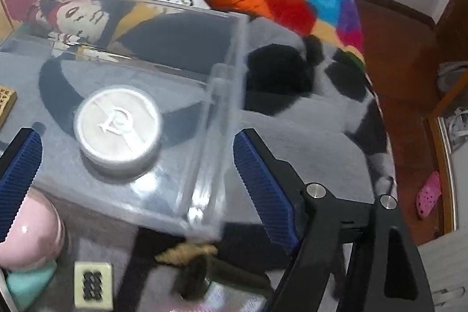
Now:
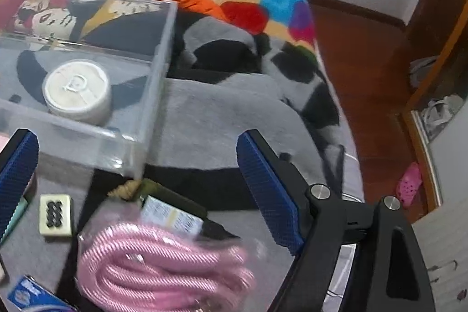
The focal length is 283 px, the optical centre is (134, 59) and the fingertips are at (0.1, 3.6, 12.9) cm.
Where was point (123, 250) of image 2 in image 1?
out of view
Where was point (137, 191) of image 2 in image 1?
[192, 261]
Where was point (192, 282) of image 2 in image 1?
out of view
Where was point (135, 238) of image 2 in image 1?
out of view
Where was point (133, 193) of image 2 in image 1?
[187, 261]
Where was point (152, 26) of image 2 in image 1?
[211, 42]
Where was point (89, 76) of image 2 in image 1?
[134, 111]
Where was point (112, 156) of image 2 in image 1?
[162, 213]
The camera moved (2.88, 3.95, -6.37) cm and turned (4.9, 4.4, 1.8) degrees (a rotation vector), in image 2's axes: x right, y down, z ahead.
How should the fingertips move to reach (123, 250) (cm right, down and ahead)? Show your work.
In image 1: out of view, so can't triangulate
Depth by eye ≈ 13.9 cm
Right of the camera ≈ -0.7 cm
Down from the camera ≈ 11.3 cm
From the fingertips = (right, down, depth) - fingertips = (-0.7, 11.3, 13.9) - (0.1, 3.6, 12.9) = (-0.8, 7.7, 1.0) cm
Would the fingertips close on that exact spot? no
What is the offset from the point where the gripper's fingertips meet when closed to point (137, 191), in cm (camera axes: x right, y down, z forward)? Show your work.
In image 1: (192, 261)
Lens distortion: too large to triangulate
Depth by eye ≈ 20.5 cm
Right of the camera ≈ 0.2 cm
Down from the camera ≈ 10.4 cm
From the fingertips = (right, down, depth) - fingertips = (0.2, 10.4, 20.5) - (0.1, 3.6, 12.9) = (0.1, 6.8, 7.6) cm
Would the fingertips close on that exact spot? no
